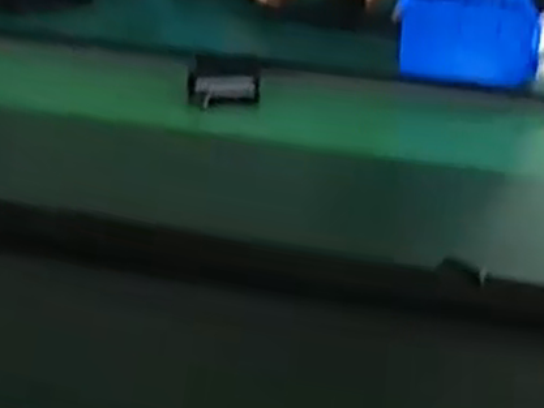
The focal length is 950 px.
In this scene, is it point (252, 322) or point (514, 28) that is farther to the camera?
point (514, 28)

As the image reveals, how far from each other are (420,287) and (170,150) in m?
0.24

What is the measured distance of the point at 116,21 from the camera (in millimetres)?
1102

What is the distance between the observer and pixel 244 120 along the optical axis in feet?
2.77

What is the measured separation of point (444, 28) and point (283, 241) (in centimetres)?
26.1

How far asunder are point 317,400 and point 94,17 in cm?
54.6

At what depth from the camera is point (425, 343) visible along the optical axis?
32.02 inches

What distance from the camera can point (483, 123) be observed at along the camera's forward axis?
874 mm

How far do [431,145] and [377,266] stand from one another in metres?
0.12

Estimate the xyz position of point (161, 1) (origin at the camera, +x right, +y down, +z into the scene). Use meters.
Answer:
(-0.134, -0.245, 1.151)

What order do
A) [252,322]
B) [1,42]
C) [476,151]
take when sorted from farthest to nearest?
[1,42]
[476,151]
[252,322]

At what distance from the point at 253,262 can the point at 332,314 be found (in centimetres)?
8.3

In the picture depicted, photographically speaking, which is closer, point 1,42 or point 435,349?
point 435,349

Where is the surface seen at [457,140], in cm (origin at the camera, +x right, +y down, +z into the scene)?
(16.6, -5.7, 85.4)

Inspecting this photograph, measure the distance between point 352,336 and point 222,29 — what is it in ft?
1.56

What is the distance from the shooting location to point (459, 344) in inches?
32.18

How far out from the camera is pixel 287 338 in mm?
777

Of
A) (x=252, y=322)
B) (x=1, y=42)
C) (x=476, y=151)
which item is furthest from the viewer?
(x=1, y=42)

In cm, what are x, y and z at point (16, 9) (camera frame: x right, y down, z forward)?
(-28.4, -21.6, 105.6)

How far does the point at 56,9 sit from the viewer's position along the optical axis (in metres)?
1.07

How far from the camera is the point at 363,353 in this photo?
0.80 metres

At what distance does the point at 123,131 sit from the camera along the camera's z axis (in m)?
0.82

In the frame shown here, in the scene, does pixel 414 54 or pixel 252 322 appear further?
pixel 414 54
